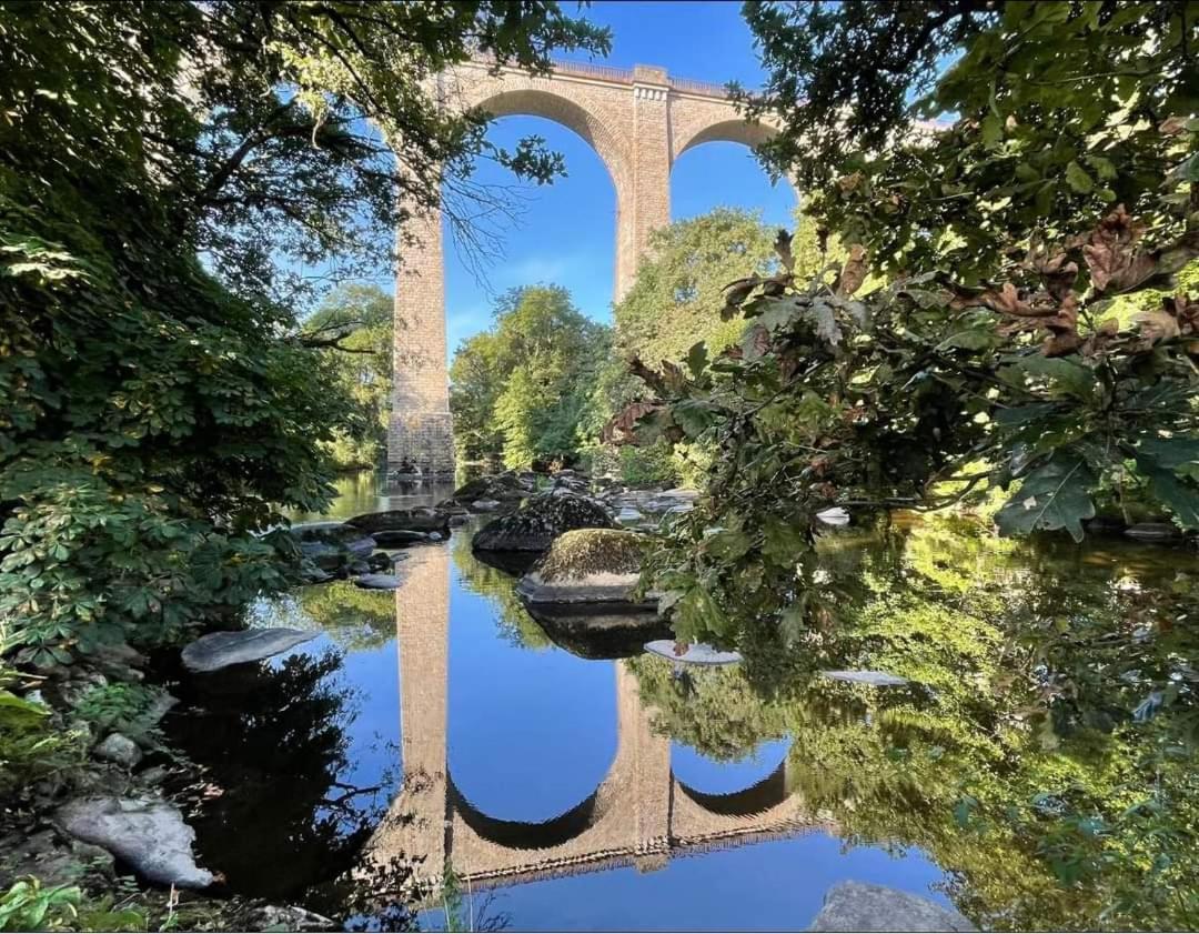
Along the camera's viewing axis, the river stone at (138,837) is 110 in out.
